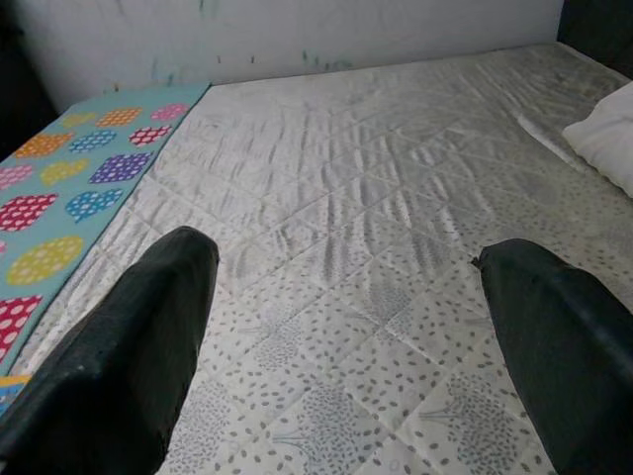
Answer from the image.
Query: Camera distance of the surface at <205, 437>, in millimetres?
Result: 445 millimetres
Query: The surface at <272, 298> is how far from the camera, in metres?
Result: 0.597 metres
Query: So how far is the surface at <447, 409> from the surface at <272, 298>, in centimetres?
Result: 28.0 centimetres
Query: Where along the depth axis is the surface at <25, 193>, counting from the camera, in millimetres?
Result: 990 millimetres
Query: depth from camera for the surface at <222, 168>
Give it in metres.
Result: 0.946 metres
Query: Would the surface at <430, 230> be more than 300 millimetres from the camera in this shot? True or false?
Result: true
